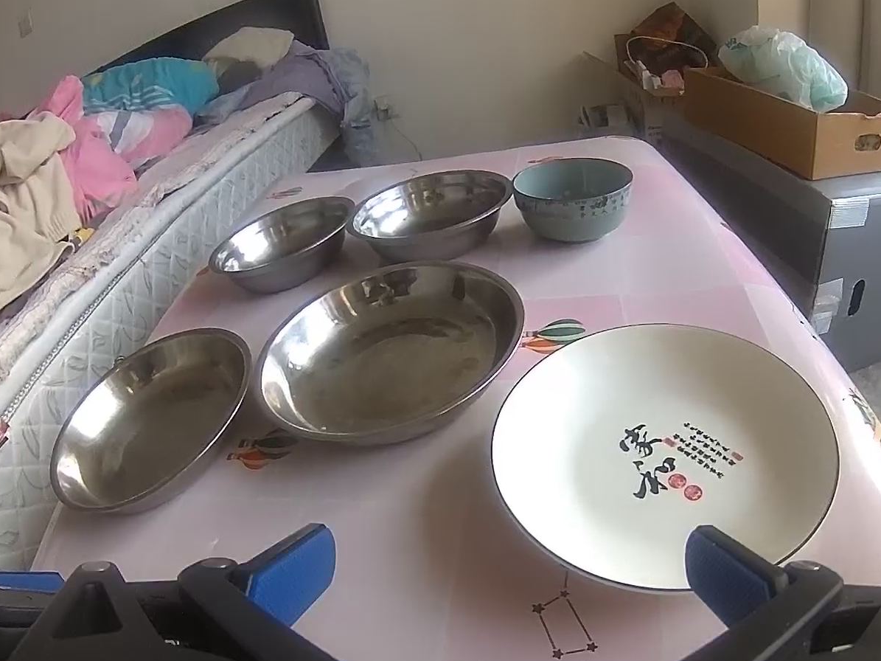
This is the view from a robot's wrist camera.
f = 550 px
**Question:** To move the white plate at x=641, y=435 toward the frame edge it is already nearest, should the wrist yaw right or left?
**Answer:** Left

**Question:** If one arm comes in from the left edge of the photo and another from the right, which arm is farther from the white plate at x=641, y=435, right or left?
**Answer:** Left

